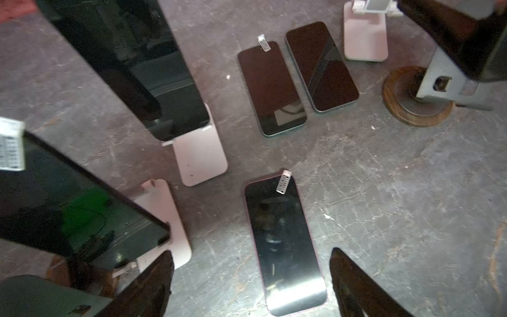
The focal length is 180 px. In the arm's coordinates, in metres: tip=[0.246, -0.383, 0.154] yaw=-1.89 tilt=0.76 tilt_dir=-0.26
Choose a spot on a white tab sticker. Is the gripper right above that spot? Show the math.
White tab sticker: at (286, 175)
Spot straight below the gripper: (255, 234)
Error right in the image ≈ 0.042 m
Error up in the image ≈ 0.069 m
Image right, in the arm's axes = (cos(yaw), sin(yaw)) = (cos(-1.89), sin(-1.89)) = (-0.314, -0.949)
Image up, in the arm's axes = (-sin(yaw), cos(yaw)) = (0.949, -0.314)
Move = error right * image right + error up * image up = 0.042 * (-0.314, -0.949) + 0.069 * (0.949, -0.314) = (0.052, -0.062) m
New position = tip + move = (0.246, -0.383) + (0.052, -0.062) = (0.298, -0.445) m
Length of the move = sqrt(0.052^2 + (-0.062)^2) = 0.081 m
Lined up (within 0.02 m)? 0.081 >= 0.02, so no
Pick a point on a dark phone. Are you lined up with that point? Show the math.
Dark phone: at (331, 89)
Spot straight below the gripper: (255, 234)
Error right in the image ≈ 0.117 m
Error up in the image ≈ 0.190 m
Image right, in the arm's axes = (cos(yaw), sin(yaw)) = (cos(-1.89), sin(-1.89)) = (-0.314, -0.949)
Image up, in the arm's axes = (-sin(yaw), cos(yaw)) = (0.949, -0.314)
Move = error right * image right + error up * image up = 0.117 * (-0.314, -0.949) + 0.190 * (0.949, -0.314) = (0.144, -0.171) m
New position = tip + move = (0.246, -0.383) + (0.144, -0.171) = (0.390, -0.554) m
Length of the move = sqrt(0.144^2 + (-0.171)^2) = 0.224 m
Lined up (within 0.02 m)? 0.224 >= 0.02, so no
